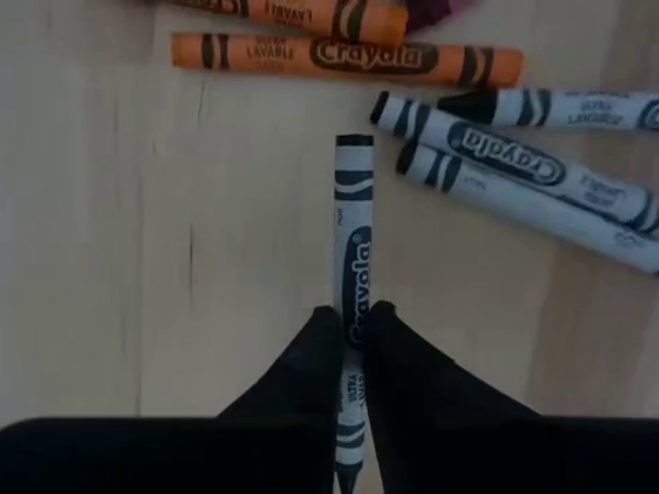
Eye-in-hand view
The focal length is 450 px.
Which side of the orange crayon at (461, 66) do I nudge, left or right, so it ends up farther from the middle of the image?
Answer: Left
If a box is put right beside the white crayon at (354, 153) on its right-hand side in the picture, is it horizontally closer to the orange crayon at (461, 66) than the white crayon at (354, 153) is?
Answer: Yes
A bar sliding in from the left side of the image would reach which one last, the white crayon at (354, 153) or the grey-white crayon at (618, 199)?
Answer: The grey-white crayon
